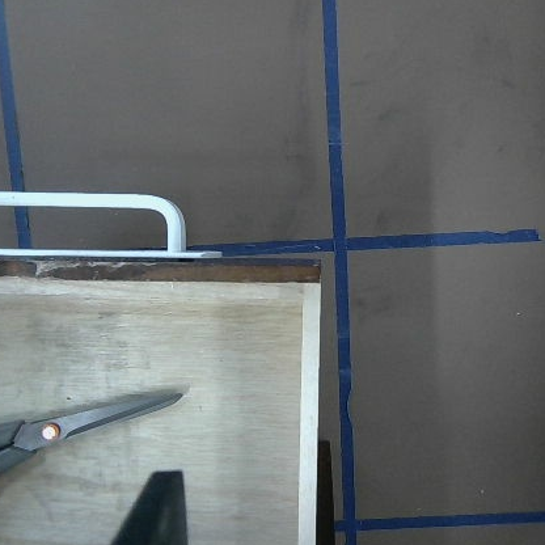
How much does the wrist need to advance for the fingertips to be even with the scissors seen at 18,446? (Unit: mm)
About 187 millimeters.
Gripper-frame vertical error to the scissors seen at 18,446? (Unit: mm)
69 millimeters down.
